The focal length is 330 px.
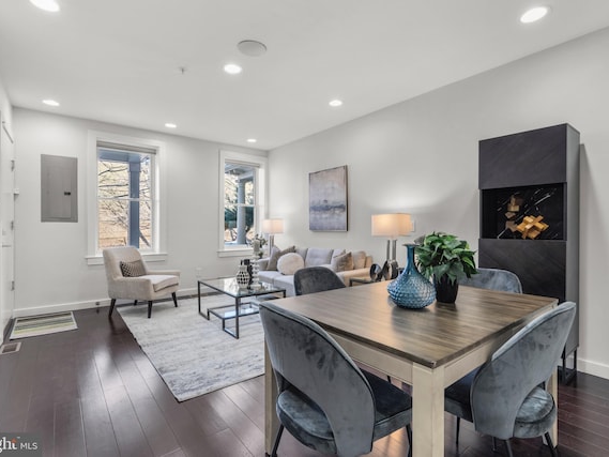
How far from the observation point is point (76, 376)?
2.61 meters

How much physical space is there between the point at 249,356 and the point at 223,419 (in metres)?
0.93

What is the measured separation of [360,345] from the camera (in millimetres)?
1164

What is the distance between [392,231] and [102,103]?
3.84m

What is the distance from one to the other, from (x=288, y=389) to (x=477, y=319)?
82 cm

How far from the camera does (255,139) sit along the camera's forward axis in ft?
18.9

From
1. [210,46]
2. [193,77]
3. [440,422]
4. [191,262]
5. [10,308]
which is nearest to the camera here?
[440,422]

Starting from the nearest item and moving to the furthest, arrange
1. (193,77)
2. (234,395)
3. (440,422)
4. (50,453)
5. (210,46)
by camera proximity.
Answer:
(440,422) < (50,453) < (234,395) < (210,46) < (193,77)

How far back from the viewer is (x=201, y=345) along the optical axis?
3.21m

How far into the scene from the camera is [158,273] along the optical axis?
4637 mm

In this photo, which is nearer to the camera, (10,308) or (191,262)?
(10,308)

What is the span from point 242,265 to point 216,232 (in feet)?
6.92

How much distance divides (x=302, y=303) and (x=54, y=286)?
4432 millimetres

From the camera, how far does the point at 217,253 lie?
19.3ft

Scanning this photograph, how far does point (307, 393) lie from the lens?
1.10 meters

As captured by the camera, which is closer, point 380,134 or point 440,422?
point 440,422

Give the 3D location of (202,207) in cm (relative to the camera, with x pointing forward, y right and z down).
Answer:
(572, -176, -37)

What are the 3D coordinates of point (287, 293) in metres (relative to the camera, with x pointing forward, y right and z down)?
(4.60, -0.24, 0.92)

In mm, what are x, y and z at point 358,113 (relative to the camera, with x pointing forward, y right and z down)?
(4468, 738, -1569)

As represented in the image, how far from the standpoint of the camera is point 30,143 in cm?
435

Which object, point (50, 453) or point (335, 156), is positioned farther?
point (335, 156)

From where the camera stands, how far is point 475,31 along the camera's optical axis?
2534 millimetres

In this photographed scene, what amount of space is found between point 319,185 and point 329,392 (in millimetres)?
4415
